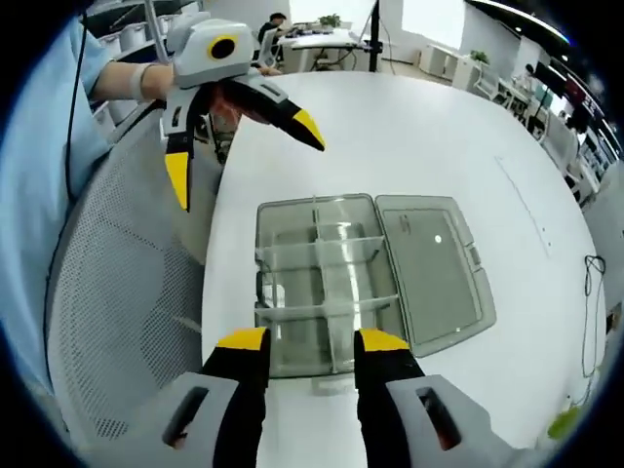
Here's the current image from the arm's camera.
From the viewpoint of this photo, the point at <338, 350> is 172 mm away.
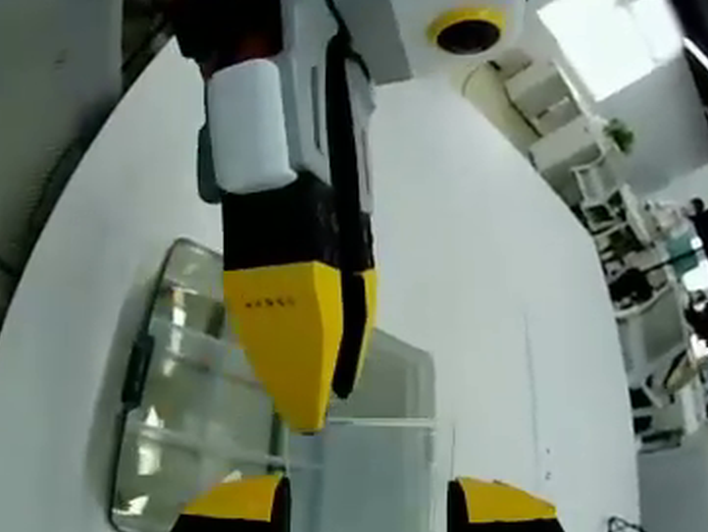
From the viewpoint of this photo, the point at <524, 291> is 609 mm away.
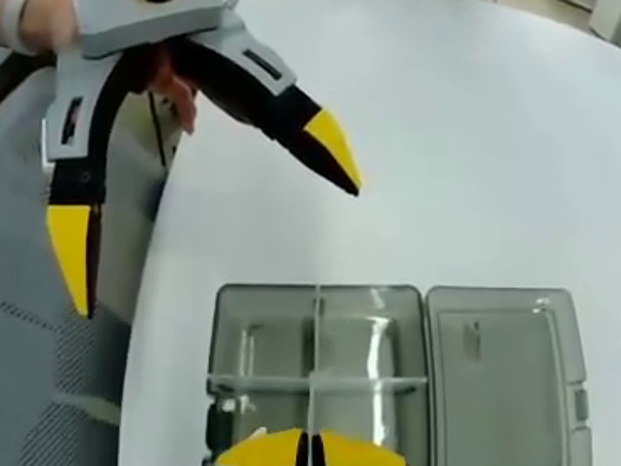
From the viewpoint of this photo, the point at <514, 214> is 269 mm away.
